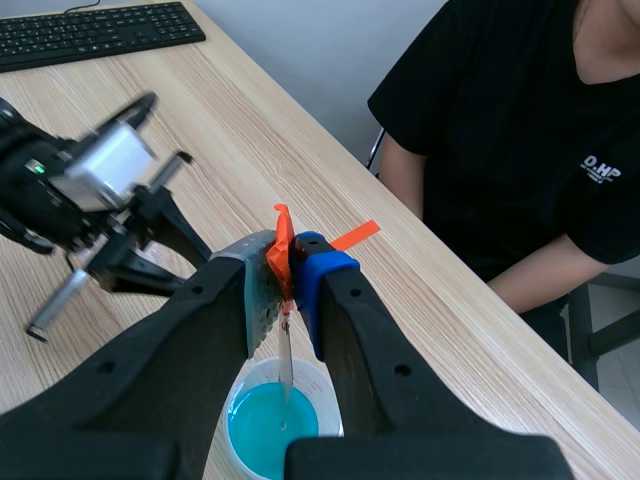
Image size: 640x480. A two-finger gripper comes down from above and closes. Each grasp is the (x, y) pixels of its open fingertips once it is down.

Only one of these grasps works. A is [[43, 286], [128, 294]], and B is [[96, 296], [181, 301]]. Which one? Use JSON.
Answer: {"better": "A", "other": "finger_hits_object"}

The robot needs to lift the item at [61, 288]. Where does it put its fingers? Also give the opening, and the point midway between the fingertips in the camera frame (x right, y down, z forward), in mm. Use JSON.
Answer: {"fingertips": [[45, 283], [74, 350]], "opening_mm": 57, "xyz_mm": [-180, 52, 261]}

